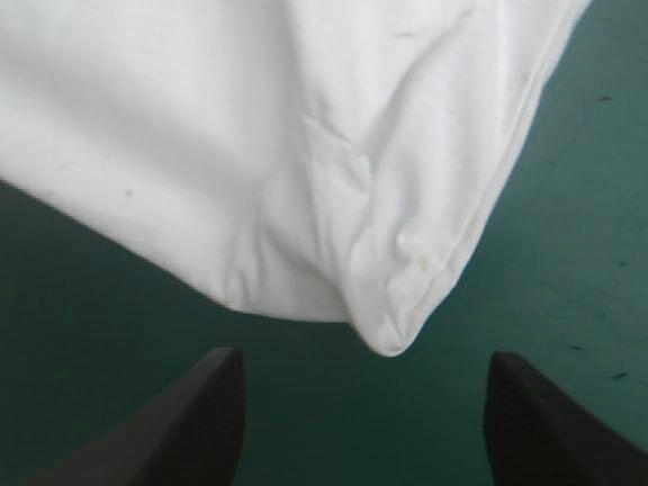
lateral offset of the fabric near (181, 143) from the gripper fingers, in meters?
0.064 meters to the left.
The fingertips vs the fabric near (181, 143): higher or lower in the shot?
Lower.
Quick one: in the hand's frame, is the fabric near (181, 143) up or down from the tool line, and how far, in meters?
0.037 meters up.
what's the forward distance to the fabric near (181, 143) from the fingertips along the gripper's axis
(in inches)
3.7 inches.
